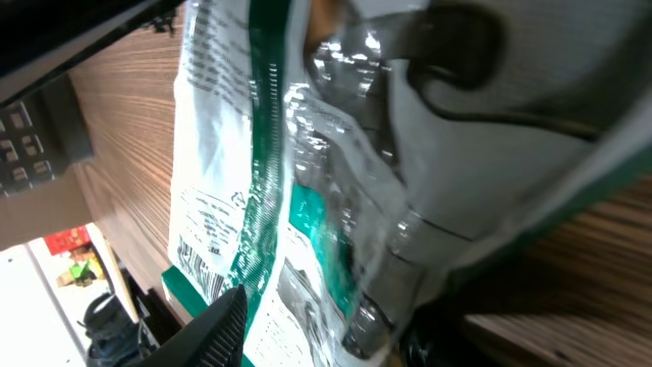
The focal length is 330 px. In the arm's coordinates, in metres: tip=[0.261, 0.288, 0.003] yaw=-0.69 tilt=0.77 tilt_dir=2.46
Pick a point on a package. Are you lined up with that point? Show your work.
Package: pixel (401, 128)
Where the gripper would land if it went straight down: (334, 294)
Offset right in the picture ≈ 0.013 m
Offset up in the picture ≈ 0.052 m
Picture right, in the arm's axes = (cos(yaw), sin(yaw)) = (cos(-0.69), sin(-0.69)) = (0.771, -0.637)
Picture up, in the arm's axes = (-sin(yaw), cos(yaw)) = (0.637, 0.771)
Move = offset right × picture right + offset up × picture up = 0.013 × (0.771, -0.637) + 0.052 × (0.637, 0.771) = (0.043, 0.032) m
Target = tip + move = (0.261, 0.288) + (0.043, 0.032) = (0.304, 0.320) m
Distance to move = √(0.043² + 0.032²) = 0.054 m
Lined up (within 0.02 m)? 0.054 ≥ 0.02, so no
